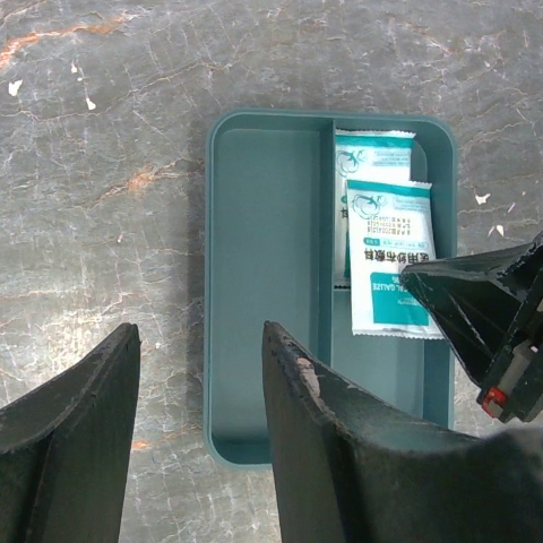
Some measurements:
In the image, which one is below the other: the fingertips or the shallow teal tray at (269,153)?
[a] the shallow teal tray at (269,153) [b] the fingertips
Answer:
b
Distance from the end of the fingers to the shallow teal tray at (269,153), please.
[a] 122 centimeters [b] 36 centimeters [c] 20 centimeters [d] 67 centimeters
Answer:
c
